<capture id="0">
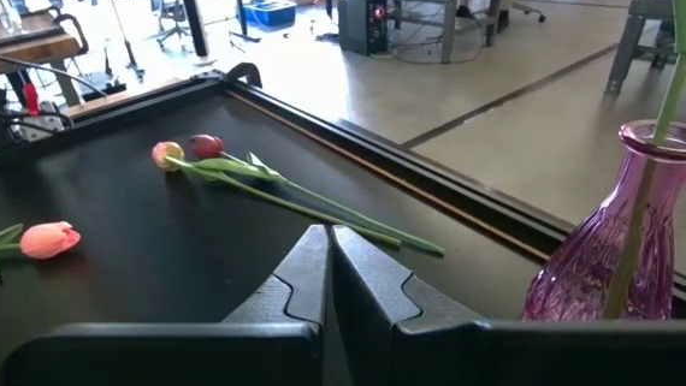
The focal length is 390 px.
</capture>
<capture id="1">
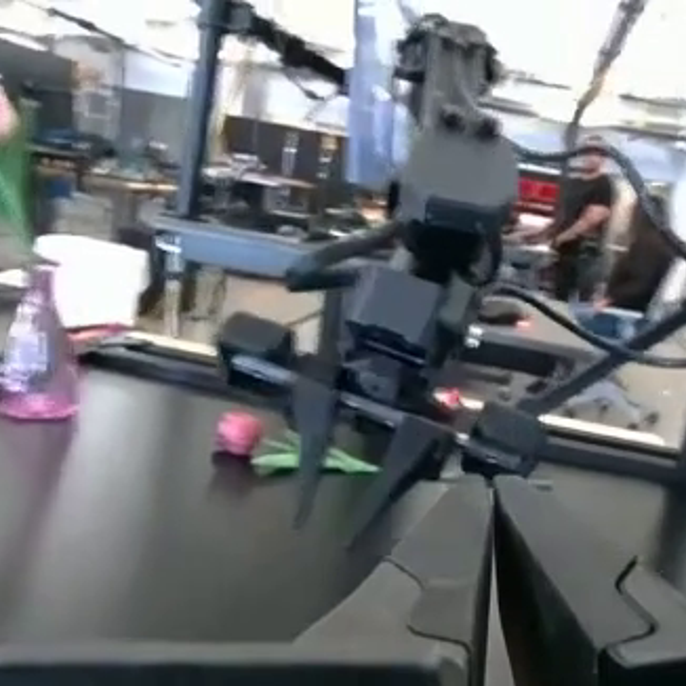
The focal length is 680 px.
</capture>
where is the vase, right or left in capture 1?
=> left
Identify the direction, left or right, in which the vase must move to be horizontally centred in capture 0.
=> left
